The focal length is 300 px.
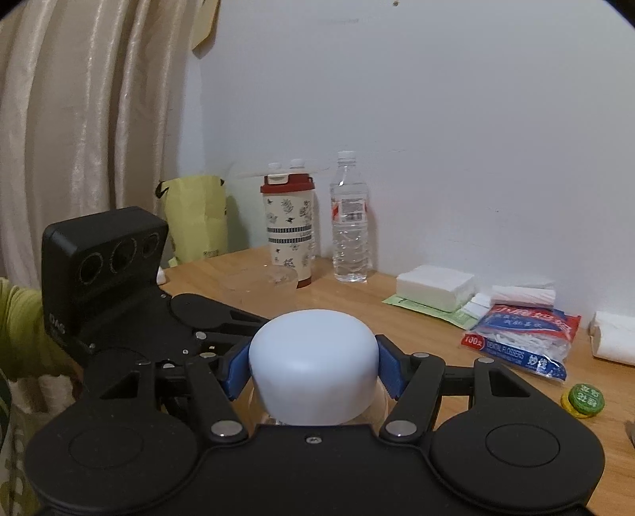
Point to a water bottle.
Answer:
[351, 226]

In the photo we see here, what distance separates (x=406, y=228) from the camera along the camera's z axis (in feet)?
1.59

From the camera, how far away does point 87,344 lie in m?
0.12

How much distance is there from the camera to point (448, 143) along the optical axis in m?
0.38

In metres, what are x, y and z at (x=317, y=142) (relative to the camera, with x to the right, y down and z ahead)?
(0.001, -0.283, 0.587)

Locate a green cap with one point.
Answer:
(583,399)

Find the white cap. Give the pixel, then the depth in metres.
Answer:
(314, 372), 0.108 metres

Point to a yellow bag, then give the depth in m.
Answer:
[195,219], 0.718 m

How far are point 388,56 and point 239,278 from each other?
1.455 ft

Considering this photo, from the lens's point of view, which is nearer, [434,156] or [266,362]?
[266,362]

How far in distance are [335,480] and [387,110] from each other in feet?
1.71

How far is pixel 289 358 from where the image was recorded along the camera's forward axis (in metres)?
0.11

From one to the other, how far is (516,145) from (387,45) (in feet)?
0.93

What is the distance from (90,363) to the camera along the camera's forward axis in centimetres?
10.9

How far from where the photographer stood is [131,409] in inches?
2.28

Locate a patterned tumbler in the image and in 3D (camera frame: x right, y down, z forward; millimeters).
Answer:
(290, 234), at (-42, -64, 460)

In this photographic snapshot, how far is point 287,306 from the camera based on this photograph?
0.28 m

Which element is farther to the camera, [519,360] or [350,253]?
[350,253]

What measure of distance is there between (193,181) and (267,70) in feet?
1.19

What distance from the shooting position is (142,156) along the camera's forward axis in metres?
0.92

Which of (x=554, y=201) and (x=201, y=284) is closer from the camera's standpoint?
(x=554, y=201)

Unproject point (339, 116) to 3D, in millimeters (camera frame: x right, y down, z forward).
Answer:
(44, -313, 522)
